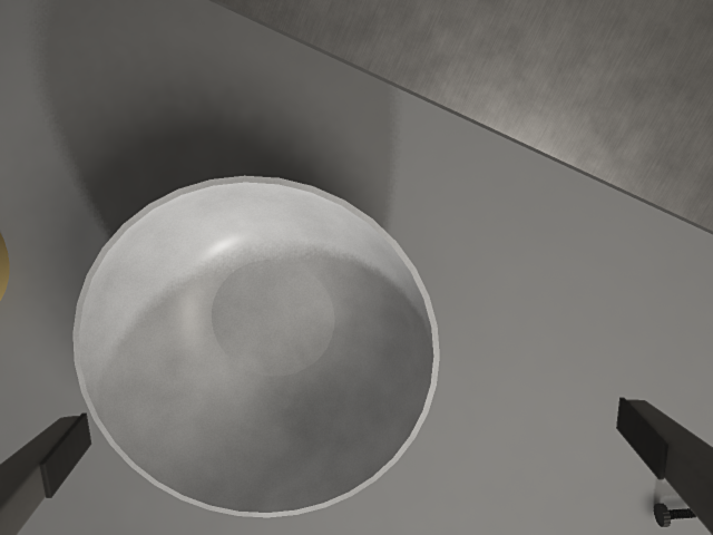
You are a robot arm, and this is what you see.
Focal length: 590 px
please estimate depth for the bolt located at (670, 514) About 385 mm.
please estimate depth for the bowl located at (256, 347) About 359 mm.
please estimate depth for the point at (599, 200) About 342 mm.
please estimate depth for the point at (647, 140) About 1204 mm.
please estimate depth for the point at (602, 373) About 369 mm.
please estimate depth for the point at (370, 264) About 326 mm.
